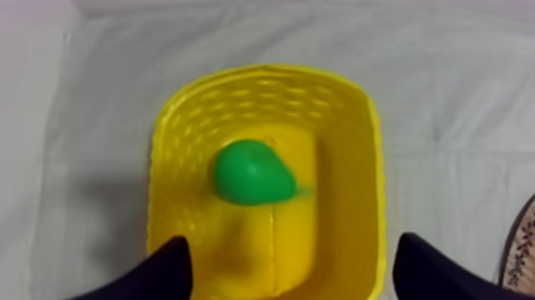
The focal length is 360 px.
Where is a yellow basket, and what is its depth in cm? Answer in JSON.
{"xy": [373, 185], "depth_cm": 28.6}
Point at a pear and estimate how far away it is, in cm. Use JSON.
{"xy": [250, 173], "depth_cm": 32.4}
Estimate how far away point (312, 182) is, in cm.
39.6
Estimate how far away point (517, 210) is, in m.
0.38
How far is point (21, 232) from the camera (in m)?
0.38
